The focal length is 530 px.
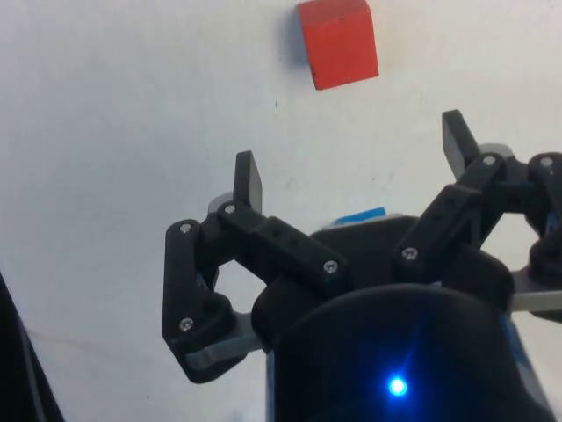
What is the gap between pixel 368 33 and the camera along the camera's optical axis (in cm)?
37.7

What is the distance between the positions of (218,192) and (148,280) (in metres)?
0.14

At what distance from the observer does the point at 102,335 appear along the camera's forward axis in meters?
0.63

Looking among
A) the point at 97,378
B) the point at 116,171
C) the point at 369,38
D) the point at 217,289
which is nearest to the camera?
the point at 369,38

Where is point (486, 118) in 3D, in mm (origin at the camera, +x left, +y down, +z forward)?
(-183, -92, 484)

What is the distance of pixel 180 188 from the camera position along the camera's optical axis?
20.13 inches

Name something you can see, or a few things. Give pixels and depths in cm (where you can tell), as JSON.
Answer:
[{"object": "red cube", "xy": [338, 41], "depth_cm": 38.0}, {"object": "blue cube", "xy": [360, 215]}]

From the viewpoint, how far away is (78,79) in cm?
44.0

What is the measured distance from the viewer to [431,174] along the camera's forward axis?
519 mm

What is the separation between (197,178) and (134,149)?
0.201ft

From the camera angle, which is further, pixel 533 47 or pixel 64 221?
pixel 64 221

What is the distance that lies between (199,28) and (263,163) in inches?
5.27

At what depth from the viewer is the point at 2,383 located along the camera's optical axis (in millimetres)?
634

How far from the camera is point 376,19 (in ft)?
1.39

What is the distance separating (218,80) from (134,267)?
23.3 cm

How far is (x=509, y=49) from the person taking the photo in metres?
0.44

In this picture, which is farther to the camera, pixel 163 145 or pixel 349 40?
pixel 163 145

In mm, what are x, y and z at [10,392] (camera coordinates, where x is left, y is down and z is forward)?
(326, 205, 643)
